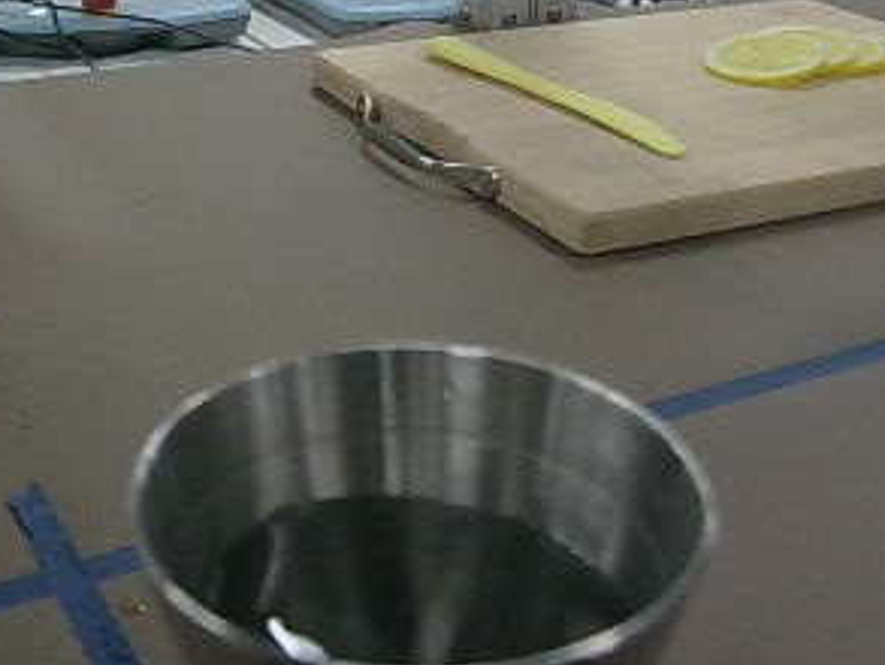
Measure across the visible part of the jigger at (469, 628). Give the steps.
Real size ≈ 6.1 cm
Edges: (167, 628), (672, 628)
Apparent size = 672 - 167 = 505 px
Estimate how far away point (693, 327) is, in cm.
47.3
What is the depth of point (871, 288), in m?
0.506
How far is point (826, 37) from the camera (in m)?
0.709
